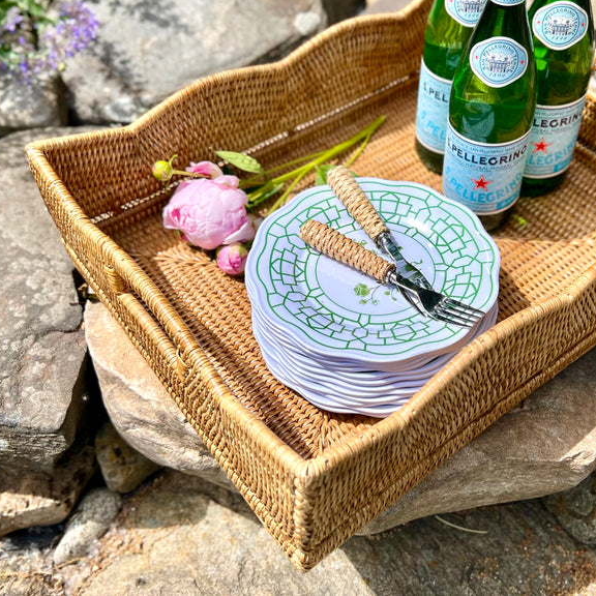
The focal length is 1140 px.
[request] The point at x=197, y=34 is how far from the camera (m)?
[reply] Close to 1.280 m.
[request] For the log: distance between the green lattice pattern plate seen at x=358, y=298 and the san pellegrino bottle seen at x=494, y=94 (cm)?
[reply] roughly 21.7 cm
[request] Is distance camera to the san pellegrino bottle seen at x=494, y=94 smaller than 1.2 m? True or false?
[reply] true
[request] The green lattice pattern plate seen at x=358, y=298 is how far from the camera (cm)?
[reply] Roughly 94.1 cm.
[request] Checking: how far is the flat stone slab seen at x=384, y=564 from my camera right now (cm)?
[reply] About 104.9 cm.
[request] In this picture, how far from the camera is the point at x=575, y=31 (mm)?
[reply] I'd estimate 1017 mm.
